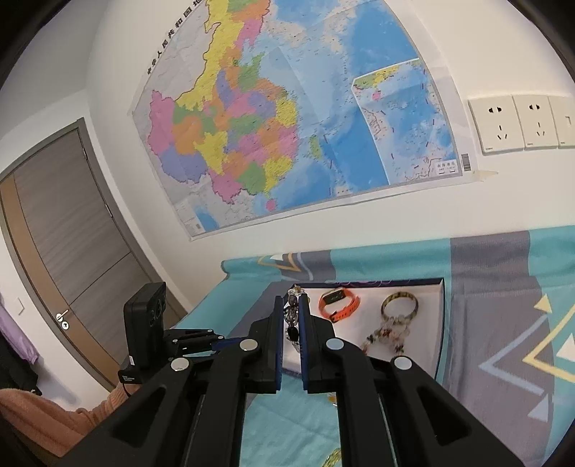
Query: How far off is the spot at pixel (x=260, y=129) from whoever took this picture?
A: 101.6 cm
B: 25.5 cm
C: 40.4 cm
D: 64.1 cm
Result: C
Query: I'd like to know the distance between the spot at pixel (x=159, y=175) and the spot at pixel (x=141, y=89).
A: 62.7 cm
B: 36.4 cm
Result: B
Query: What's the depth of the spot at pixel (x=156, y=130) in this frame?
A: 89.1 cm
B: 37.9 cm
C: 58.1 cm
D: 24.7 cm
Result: C
